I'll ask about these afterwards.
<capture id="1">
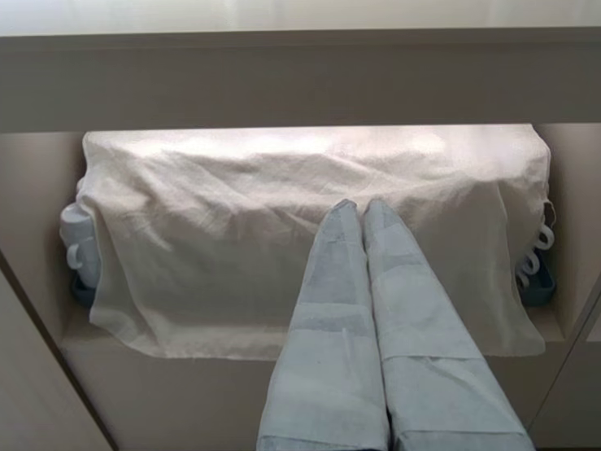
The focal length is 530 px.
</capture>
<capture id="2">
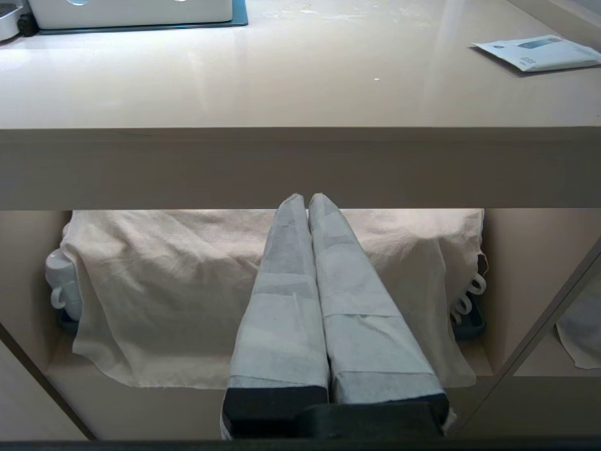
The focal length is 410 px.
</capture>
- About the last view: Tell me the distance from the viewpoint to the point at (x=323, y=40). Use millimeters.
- 547 mm.
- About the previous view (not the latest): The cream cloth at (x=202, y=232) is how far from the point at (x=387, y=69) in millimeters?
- 422 mm.
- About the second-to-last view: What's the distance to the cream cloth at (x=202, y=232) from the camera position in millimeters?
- 827 mm.
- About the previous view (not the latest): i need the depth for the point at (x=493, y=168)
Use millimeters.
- 787 mm.
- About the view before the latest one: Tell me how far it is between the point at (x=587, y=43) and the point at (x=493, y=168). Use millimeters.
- 305 mm.
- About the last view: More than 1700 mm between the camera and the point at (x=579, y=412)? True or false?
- False.
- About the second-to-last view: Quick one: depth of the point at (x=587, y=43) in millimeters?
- 495 mm.
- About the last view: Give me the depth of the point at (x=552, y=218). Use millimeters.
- 589 mm.
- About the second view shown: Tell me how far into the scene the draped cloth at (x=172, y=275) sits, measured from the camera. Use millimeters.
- 693 mm.
